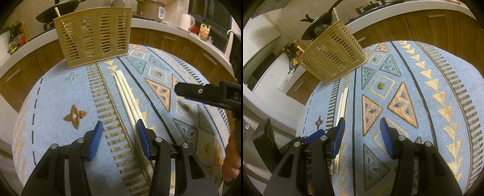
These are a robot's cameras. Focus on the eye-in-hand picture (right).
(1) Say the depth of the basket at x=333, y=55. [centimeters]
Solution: Approximately 22.8 centimeters
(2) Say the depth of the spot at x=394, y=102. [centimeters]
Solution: Approximately 15.2 centimeters
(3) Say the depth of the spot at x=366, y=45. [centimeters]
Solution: Approximately 39.9 centimeters
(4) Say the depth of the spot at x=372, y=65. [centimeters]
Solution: Approximately 23.5 centimeters
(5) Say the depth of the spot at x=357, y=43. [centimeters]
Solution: Approximately 23.5 centimeters
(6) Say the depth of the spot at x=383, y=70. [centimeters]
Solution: Approximately 20.1 centimeters
